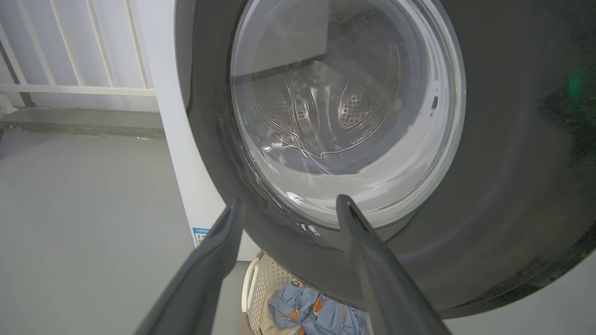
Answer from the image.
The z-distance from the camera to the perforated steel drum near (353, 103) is 43 centimeters.
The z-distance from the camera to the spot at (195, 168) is 44 centimeters.
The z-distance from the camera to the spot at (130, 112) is 124 centimeters.
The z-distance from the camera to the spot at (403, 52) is 36 centimeters.
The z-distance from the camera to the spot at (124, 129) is 111 centimeters.
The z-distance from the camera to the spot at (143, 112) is 125 centimeters.
